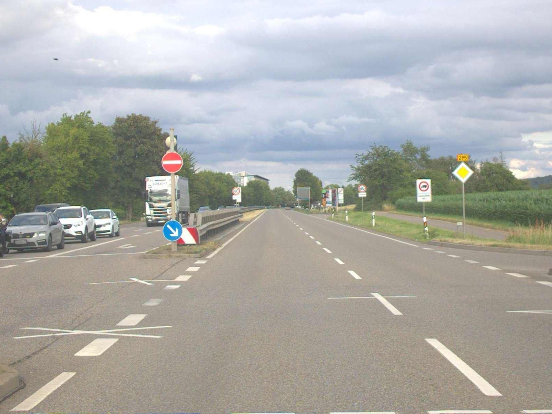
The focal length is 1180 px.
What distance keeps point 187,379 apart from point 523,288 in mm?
12456

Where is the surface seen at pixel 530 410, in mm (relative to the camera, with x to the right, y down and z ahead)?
(1892, 1503, 8783)

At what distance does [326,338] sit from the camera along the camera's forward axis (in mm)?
13392

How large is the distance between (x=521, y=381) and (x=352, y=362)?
182 cm

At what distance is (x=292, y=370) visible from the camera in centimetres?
1086

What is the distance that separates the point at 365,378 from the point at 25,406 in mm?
3028

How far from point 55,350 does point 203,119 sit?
21.6 m

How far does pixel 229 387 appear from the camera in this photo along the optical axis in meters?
9.81

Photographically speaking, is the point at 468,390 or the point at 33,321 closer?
the point at 468,390

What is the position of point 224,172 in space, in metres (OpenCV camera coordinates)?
(-1.48, -0.97, 33.67)

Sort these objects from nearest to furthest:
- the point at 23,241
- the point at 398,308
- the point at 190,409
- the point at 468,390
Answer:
the point at 190,409
the point at 468,390
the point at 398,308
the point at 23,241

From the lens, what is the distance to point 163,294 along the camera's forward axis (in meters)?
19.8

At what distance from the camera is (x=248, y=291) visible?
20.6 m

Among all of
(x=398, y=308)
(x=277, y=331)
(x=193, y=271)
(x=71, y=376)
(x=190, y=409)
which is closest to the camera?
(x=190, y=409)

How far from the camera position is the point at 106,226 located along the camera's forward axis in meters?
59.5

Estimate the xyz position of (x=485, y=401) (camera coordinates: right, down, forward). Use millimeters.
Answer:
(1626, 1494, 9159)

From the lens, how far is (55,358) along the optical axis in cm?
1176

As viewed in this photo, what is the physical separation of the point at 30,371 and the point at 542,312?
8680 mm

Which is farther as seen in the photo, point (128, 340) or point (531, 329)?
point (531, 329)

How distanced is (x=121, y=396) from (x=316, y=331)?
518 cm

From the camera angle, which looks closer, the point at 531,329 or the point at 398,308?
the point at 531,329

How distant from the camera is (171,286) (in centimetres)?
2173

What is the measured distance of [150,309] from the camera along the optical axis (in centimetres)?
1703
